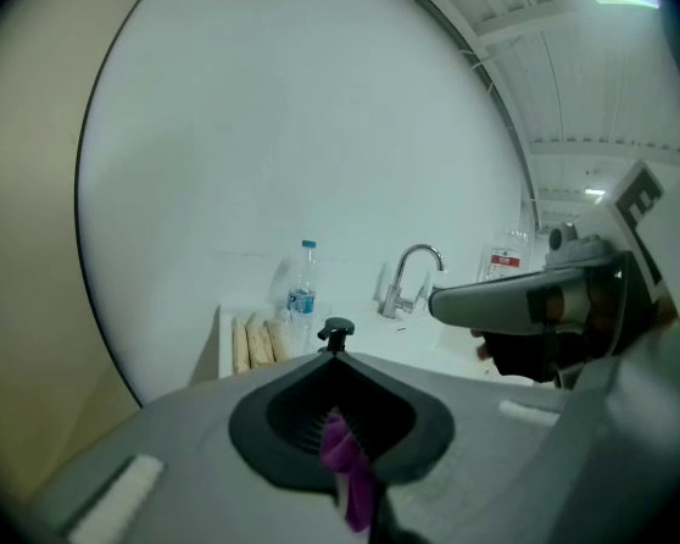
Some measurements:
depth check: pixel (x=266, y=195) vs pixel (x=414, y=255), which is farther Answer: Pixel (x=414, y=255)
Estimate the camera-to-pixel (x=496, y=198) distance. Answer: 124.0 centimetres
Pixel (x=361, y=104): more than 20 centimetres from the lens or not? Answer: Yes
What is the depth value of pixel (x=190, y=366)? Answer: 35.8 centimetres
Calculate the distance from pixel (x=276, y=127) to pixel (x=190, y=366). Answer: 62.9 centimetres
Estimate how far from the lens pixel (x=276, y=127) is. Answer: 34.9 centimetres
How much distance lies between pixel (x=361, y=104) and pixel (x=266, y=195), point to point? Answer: 42.2 centimetres
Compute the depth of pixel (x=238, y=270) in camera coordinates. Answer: 38.7 centimetres
